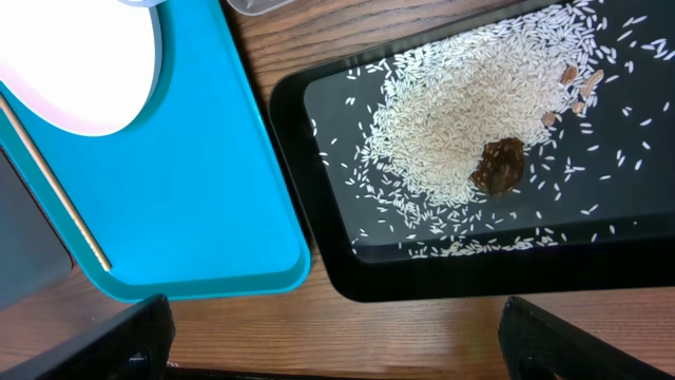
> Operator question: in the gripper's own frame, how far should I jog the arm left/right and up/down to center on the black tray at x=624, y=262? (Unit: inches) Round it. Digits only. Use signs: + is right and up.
8, -3
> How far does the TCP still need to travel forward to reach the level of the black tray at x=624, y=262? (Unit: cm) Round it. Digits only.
12
